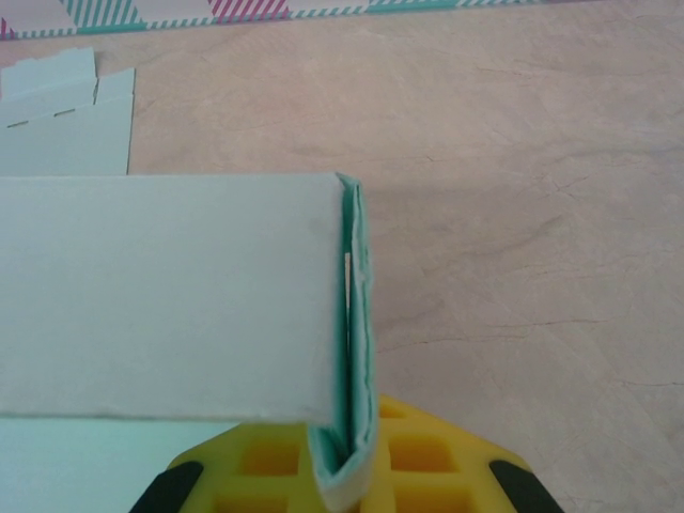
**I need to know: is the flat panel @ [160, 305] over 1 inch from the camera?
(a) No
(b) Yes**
(b) Yes

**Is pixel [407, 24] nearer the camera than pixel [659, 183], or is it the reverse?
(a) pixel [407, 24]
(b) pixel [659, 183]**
(b) pixel [659, 183]

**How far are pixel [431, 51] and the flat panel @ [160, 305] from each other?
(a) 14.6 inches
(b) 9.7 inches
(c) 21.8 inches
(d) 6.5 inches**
(a) 14.6 inches

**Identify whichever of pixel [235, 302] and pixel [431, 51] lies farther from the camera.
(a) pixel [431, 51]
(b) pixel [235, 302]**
(a) pixel [431, 51]

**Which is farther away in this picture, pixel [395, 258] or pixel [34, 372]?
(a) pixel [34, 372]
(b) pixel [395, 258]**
(b) pixel [395, 258]

